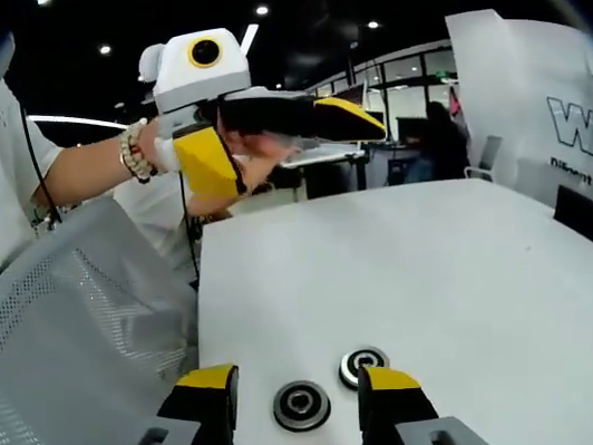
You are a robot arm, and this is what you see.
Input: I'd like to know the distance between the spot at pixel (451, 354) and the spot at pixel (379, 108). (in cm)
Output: 446.1
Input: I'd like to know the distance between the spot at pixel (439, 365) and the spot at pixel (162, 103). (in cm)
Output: 31.6
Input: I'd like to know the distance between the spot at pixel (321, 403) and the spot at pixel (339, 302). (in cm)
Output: 13.7
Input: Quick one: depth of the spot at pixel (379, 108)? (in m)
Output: 3.780
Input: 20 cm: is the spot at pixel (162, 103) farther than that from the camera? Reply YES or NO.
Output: NO
